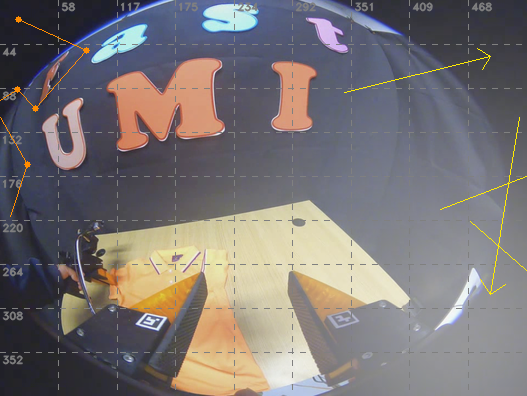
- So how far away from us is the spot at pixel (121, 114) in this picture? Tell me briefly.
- 34.7 cm.
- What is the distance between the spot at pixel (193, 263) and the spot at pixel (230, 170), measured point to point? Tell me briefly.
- Somewhere around 37.5 cm.
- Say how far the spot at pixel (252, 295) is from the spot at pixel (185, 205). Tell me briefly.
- Roughly 44.2 cm.
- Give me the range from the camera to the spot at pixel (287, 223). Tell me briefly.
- Estimated at 66.9 cm.
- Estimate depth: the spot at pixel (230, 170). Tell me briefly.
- Maybe 60.1 cm.
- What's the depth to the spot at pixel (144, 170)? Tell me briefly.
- About 49.0 cm.
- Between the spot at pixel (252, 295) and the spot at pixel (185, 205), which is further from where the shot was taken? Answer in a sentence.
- The spot at pixel (185, 205) lies farther out.
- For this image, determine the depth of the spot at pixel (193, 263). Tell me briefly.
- Around 47.1 cm.
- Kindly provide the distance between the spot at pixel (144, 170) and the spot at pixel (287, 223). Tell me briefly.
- 57.4 cm or so.
